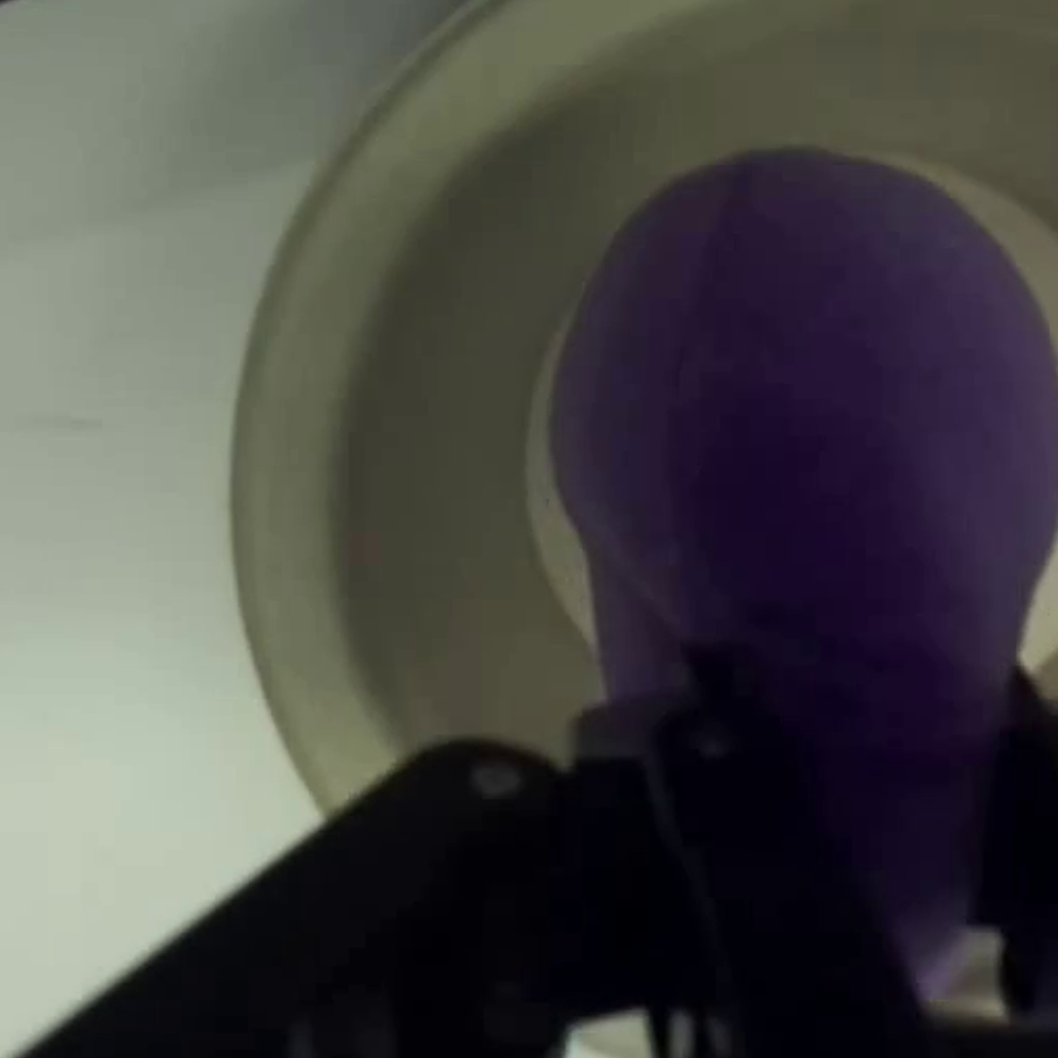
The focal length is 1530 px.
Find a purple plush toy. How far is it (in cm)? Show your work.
Location: (808, 385)
Edge pixels: (563, 496), (1028, 604)
Size in the image = √((1028 - 563)² + (604 - 496)²) = 477 px
Physical size ≈ 4.5 cm
Distance from the camera = focal length × physical size / size in the image = 1530 × 4.5 / 477 = 14.4 cm
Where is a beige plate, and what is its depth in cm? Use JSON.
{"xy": [975, 15], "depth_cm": 17.5}
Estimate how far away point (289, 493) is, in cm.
18.8
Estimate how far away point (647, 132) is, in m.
0.18
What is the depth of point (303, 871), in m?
0.11
